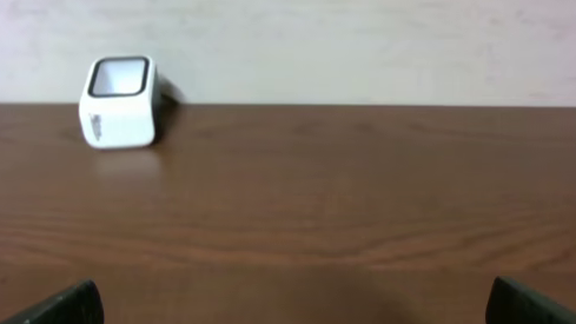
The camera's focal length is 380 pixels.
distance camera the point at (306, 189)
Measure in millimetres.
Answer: 411 millimetres.
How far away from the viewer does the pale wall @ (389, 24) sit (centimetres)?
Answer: It's 53.7 centimetres away.
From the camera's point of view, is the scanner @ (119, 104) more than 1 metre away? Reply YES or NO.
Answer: NO.
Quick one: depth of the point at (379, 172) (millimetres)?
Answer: It's about 436 millimetres away.
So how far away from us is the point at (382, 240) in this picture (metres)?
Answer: Looks like 0.342 metres.
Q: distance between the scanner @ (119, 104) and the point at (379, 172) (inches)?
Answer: About 12.5 inches.
